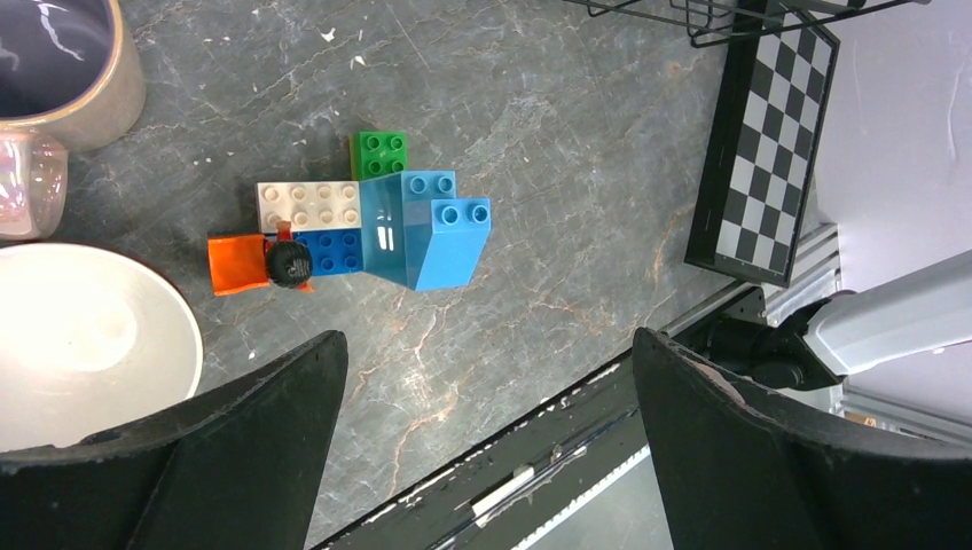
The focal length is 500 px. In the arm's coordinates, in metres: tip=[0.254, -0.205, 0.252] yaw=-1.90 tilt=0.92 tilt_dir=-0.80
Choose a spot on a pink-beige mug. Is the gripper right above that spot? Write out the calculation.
Pink-beige mug: pixel (72, 80)
Where the gripper would land: (326, 278)
Gap right in the image ≈ -0.131 m
Gap up in the image ≈ 0.118 m
Image right, in the arm's axes = (cos(yaw), sin(yaw)) = (cos(-1.90), sin(-1.90)) = (-0.323, -0.946)
Image up, in the arm's axes = (-sin(yaw), cos(yaw)) = (0.946, -0.323)
Move = gap right · image right + gap up · image up = -0.131 · (-0.323, -0.946) + 0.118 · (0.946, -0.323) = (0.154, 0.086) m
Target = tip + move = (0.254, -0.205) + (0.154, 0.086) = (0.408, -0.119) m
Length of the move = √(0.154² + 0.086²) = 0.176 m
Lined up (within 0.02 m)? 0.176 ≥ 0.02, so no
